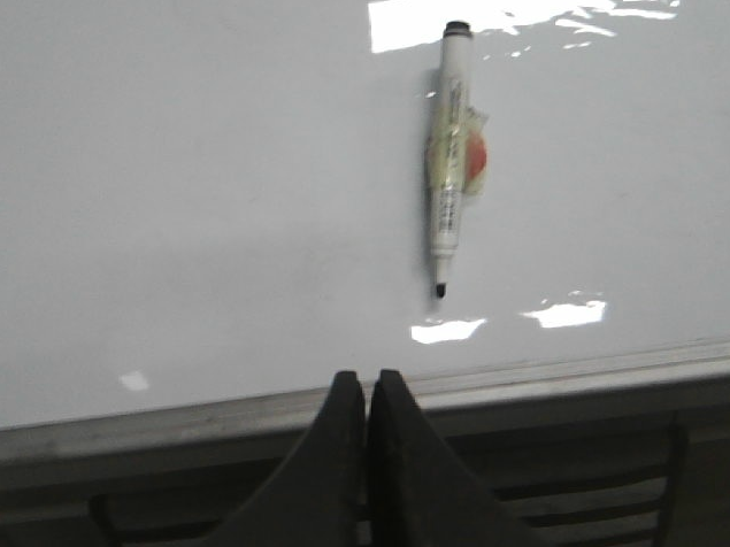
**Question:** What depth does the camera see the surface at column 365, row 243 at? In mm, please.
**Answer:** 296

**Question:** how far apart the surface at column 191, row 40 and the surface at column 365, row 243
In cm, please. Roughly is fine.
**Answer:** 14

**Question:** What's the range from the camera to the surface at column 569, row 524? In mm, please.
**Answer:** 431

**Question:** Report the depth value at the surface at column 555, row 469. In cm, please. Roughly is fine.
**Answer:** 39

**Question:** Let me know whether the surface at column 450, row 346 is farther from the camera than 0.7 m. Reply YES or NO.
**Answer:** NO

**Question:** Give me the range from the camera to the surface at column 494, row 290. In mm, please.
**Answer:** 294

